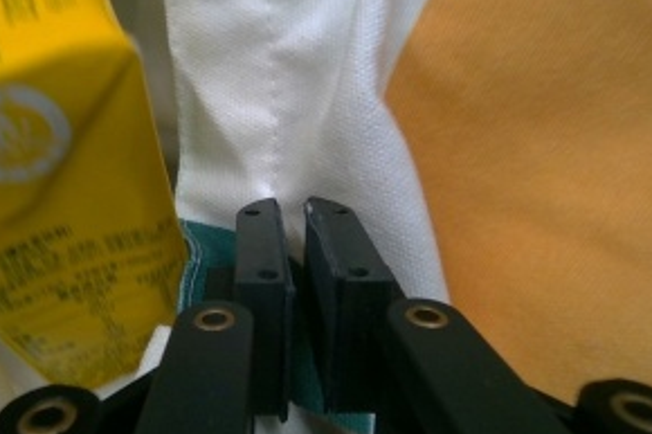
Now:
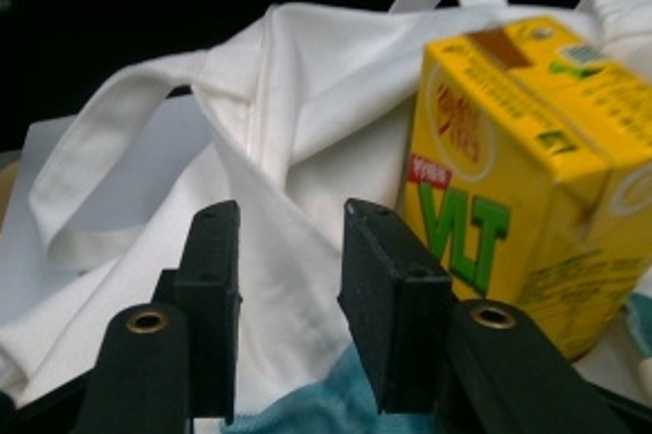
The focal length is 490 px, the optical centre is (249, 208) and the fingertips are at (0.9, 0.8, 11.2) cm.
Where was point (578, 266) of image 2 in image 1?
[46, 253]
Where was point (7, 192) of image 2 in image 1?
out of view
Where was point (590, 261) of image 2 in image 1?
[60, 245]
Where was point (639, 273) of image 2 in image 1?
[160, 249]
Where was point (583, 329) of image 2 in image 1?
[140, 323]
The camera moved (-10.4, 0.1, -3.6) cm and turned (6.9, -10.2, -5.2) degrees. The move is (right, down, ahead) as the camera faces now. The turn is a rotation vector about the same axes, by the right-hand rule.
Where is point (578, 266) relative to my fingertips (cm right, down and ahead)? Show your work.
Same point in image 1: (46, 253)
Lens distortion: small
With the camera's turn undone = (46, 253) rotated by (-6.9, 10.2, 5.2) degrees = (134, 295)
Disparity in x = 134 − 578 = -444 px
Pixels from centre = 134 − 249 = -115 px
Depth = (focal length × move right − pixels from centre × move ahead) ÷ disparity = (490 × (-10.4) − (-115) × (-3.6)) ÷ (-444) = (-5096 − 414) ÷ (-444) = -5510 ÷ (-444) = 12.4 cm
Right of the camera = (x − centre x) × depth ÷ focal length = (578 − 249) × 12.4 ÷ 490 = 8.3 cm
Down from the camera = (y − centre y) × depth ÷ focal length = (266 − 208) × 12.4 ÷ 490 = 1.5 cm
Offset = (right, down, depth) − fingertips = (8.3, 1.5, 12.4) − (0.9, 0.8, 11.2) = (7.4, 0.7, 1.2) cm
Would the fingertips close on that exact spot? no
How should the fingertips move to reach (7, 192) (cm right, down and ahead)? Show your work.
Same point in image 1: out of view, so can't triangulate
Depth ≈ 31.0 cm
Right of the camera = (x − centre x) × depth ÷ focal length = (7 − 249) × 31.0 ÷ 490 = -15.3 cm
Down from the camera = (y − centre y) × depth ÷ focal length = (192 − 208) × 31.0 ÷ 490 = -1.0 cm
Offset = (right, down, depth) − fingertips = (-15.3, -1.0, 31.0) − (0.9, 0.8, 11.2) = (-16.2, -1.8, 19.8) cm
Would the fingertips close on that exact spot? no
